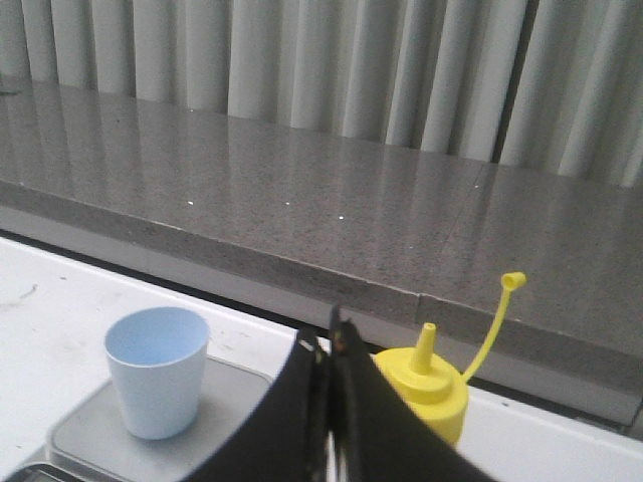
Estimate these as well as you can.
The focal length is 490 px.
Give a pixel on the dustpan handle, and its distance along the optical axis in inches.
dustpan handle not found

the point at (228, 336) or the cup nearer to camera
the cup

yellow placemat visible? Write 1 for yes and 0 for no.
0

